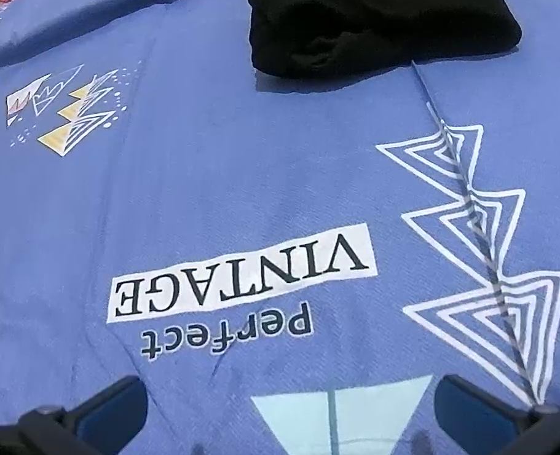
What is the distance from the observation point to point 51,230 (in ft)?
1.11

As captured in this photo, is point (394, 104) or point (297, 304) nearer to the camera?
point (297, 304)

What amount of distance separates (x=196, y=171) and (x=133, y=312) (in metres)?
0.12

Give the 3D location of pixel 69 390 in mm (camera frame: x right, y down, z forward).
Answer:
(-130, 96, 245)

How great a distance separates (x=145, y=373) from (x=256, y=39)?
26.5cm

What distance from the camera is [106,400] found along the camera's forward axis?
115 millimetres

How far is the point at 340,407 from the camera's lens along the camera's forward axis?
0.677 ft

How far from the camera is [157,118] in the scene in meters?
0.39

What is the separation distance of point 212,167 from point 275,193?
0.197ft

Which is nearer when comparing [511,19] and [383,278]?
[383,278]

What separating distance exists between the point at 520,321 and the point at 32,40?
28.37 inches

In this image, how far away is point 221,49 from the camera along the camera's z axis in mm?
437

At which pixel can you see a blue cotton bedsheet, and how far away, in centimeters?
(224,171), 32.8 centimeters

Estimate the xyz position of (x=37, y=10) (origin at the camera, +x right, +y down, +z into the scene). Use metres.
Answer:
(-0.384, -0.354, 0.598)

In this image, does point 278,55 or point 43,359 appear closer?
point 43,359

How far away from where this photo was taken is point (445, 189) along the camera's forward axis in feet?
0.88

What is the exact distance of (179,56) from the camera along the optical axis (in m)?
0.45

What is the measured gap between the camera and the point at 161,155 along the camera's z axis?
35.6 cm
